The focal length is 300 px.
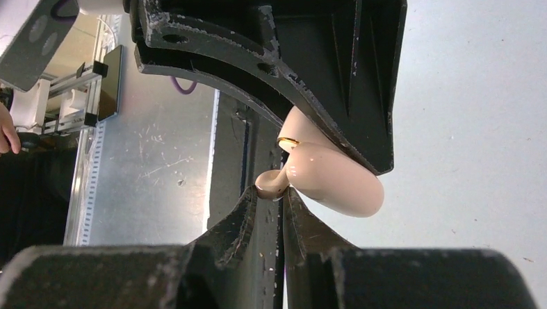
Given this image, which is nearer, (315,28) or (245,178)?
(315,28)

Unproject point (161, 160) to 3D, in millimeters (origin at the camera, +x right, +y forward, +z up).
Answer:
(-190, 507, -9)

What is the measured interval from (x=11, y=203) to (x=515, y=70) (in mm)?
1041

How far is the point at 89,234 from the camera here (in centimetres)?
61.1

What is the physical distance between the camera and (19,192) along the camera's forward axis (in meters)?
0.783

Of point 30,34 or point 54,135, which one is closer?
point 30,34

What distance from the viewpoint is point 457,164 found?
10.33 inches

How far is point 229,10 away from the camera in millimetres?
96

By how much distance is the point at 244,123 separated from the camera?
409mm

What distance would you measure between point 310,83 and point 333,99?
14 mm

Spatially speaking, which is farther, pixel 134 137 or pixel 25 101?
pixel 25 101

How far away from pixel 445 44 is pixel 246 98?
0.237 meters

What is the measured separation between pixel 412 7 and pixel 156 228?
0.468m

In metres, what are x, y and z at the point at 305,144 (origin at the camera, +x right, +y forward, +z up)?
(0.014, 0.128, 0.004)

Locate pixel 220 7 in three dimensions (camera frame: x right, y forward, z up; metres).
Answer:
(-0.016, 0.093, 0.046)

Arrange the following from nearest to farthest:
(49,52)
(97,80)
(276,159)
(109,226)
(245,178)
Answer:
(49,52) → (276,159) → (245,178) → (109,226) → (97,80)

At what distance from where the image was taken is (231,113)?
1.387 ft

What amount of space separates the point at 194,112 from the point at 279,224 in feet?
1.357

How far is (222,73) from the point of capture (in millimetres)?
137

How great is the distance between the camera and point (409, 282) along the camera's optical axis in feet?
0.104

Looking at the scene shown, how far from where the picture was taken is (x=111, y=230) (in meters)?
0.563

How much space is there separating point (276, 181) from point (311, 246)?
0.210 ft

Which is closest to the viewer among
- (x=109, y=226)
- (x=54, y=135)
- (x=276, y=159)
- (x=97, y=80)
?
(x=276, y=159)
